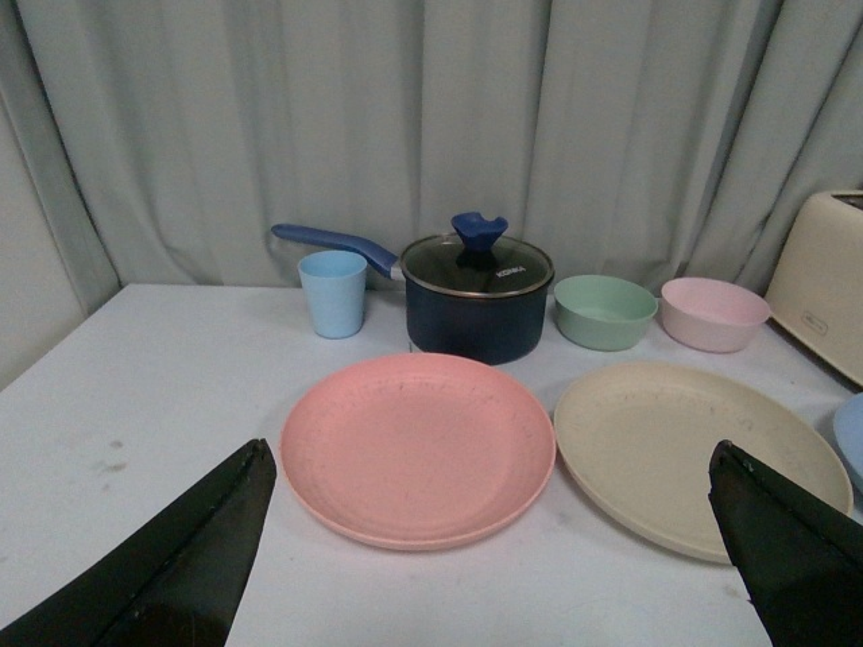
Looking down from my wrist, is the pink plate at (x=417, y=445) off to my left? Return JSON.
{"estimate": true}
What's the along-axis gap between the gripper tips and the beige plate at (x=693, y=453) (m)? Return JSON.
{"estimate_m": 0.270}
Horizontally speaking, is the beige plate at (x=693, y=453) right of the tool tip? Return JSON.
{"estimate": true}
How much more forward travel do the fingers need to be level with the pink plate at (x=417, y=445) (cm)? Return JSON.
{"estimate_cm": 27.8}
